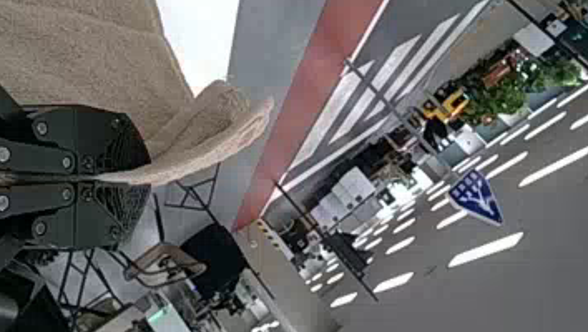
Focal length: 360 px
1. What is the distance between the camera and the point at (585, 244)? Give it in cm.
Approximately 340.5 cm.
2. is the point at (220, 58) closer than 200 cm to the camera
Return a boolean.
True
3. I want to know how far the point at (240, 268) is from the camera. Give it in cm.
484.2 cm from the camera.
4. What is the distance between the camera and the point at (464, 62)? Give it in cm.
Depth: 901.3 cm.
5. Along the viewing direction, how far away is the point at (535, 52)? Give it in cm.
It's 1090.1 cm away.
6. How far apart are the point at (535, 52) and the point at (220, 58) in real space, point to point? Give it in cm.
Roughly 1281.6 cm in a straight line.
